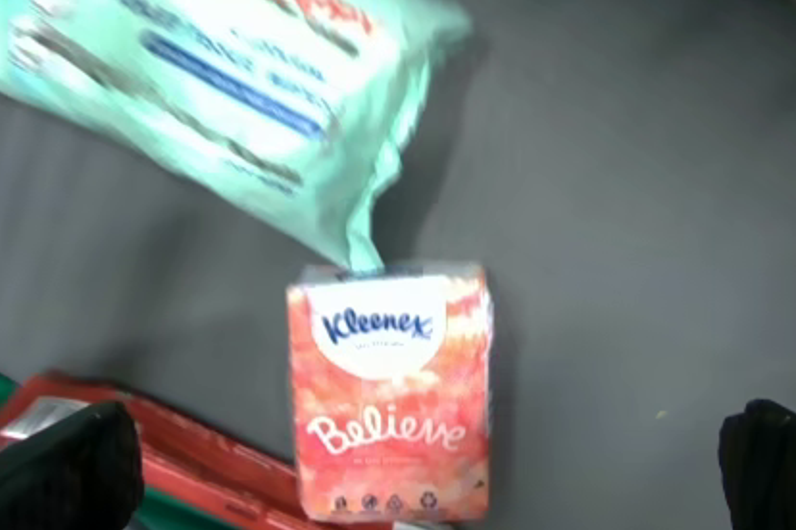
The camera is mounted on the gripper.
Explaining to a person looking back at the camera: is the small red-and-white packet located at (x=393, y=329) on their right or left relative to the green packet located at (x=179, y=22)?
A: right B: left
B
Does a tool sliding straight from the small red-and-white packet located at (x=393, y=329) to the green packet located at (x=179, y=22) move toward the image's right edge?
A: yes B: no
B
